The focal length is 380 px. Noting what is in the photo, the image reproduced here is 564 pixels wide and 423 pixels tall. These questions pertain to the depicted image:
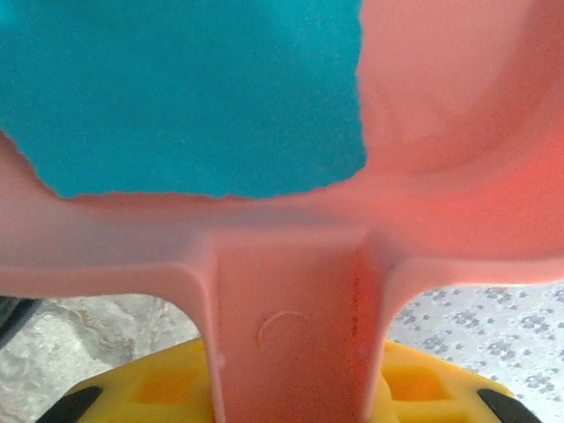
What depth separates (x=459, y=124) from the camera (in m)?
0.079

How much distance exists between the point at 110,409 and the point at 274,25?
0.238 feet

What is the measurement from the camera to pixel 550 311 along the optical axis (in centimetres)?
72.0

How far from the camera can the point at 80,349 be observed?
432 mm

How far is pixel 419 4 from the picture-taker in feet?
0.243

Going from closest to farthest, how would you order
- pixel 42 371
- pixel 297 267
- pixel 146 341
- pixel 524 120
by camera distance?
pixel 297 267, pixel 524 120, pixel 42 371, pixel 146 341

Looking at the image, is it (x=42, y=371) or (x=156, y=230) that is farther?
(x=42, y=371)

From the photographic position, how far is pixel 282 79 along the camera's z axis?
75mm

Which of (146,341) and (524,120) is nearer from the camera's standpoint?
(524,120)

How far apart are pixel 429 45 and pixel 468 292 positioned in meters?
0.839

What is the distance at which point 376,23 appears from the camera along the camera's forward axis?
7.5 centimetres

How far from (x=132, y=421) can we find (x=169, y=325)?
58.0 cm

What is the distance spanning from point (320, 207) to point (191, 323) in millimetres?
647

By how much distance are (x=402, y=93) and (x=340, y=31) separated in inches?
0.71

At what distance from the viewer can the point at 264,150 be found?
77 millimetres

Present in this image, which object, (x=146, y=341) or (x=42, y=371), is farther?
(x=146, y=341)

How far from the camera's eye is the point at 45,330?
390mm

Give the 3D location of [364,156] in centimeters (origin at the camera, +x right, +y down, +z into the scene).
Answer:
(1.7, -1.1, 7.9)

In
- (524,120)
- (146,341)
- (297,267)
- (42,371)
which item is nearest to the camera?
(297,267)

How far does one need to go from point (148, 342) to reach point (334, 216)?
0.560m

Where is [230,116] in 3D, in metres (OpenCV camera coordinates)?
(-0.010, -0.019, 0.076)

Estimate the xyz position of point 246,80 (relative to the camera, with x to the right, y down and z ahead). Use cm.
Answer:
(-0.7, -2.6, 7.5)

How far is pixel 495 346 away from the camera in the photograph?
753 millimetres
